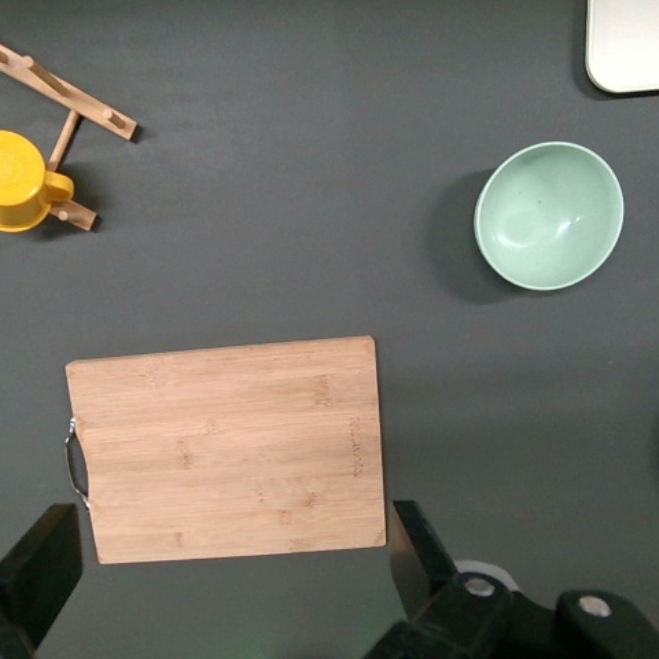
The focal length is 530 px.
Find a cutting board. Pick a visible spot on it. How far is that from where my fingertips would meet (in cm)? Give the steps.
Where the fingertips would meet: at (237, 536), depth ≈ 16.4 cm
Cutting board: at (225, 452), depth ≈ 58.0 cm
Forward = object depth − fingertip depth = 58.0 − 16.4 = 41.6 cm
Right of the fingertips ≈ -3.8 cm
Down from the fingertips ≈ 6.5 cm
Straight-line distance = √(forward² + right² + down²) = √(41.6² + (-3.8)² + 6.5²) = 42.3 cm
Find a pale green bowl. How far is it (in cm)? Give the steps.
Location: (548, 216)
Edge pixels: (500, 166), (599, 265)
Apparent size = √((599 − 500)² + (265 − 166)²) = 140 px
Actual size ≈ 13.1 cm
Distance from the camera = focal length × actual size / apparent size = 530 × 13.1 / 140 = 49.6 cm
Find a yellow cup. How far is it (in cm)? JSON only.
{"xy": [11, 191], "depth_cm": 44.8}
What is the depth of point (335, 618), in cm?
62.1
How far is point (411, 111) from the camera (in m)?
0.53
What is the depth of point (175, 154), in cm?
54.0
